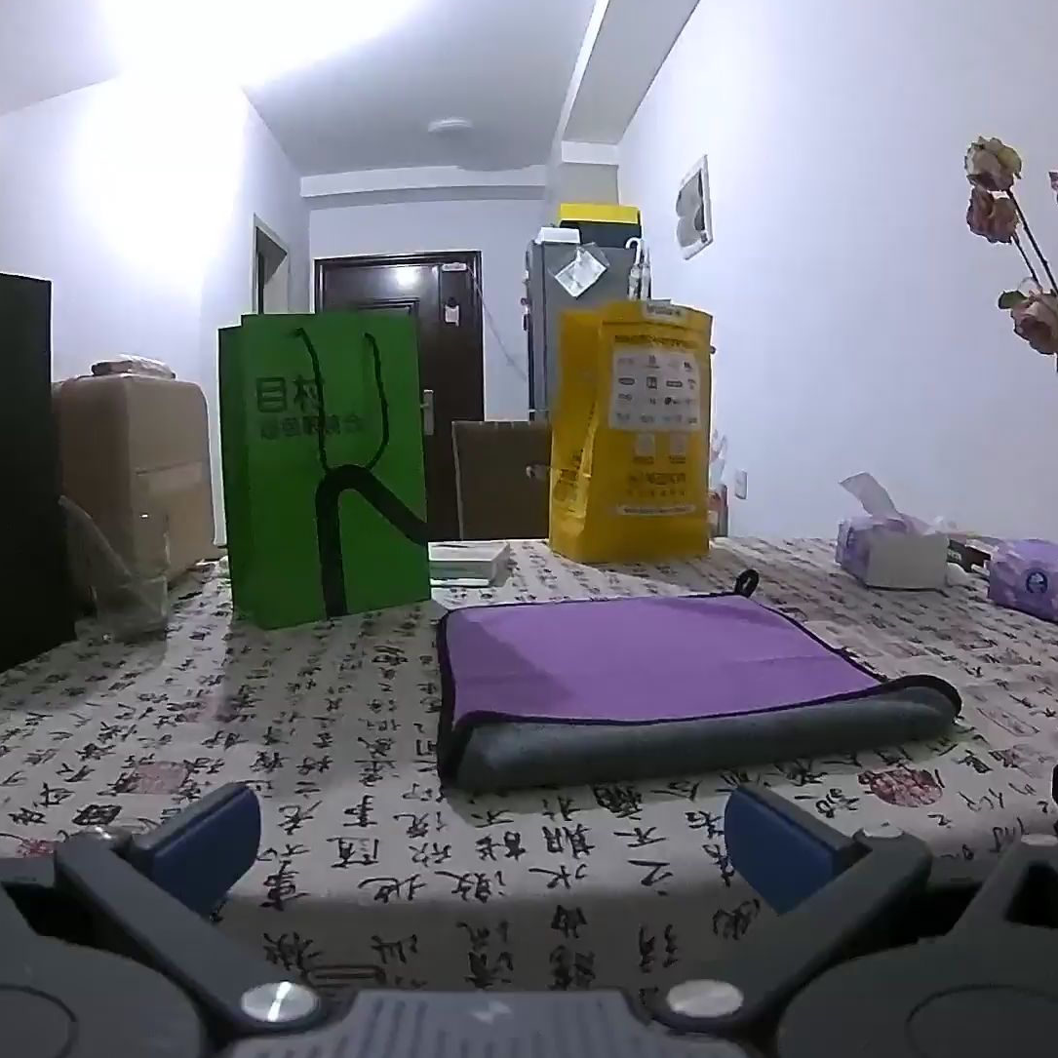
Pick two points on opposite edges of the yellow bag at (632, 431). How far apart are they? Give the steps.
True span ≈ 19.1 cm
Endpoints: (552, 430), (707, 433)
Apparent span = sqrt((707 - 552)^2 + (433 - 430)^2) = 155 px
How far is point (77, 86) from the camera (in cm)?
238.8
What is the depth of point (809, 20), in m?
1.249
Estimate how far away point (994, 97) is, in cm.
76.0
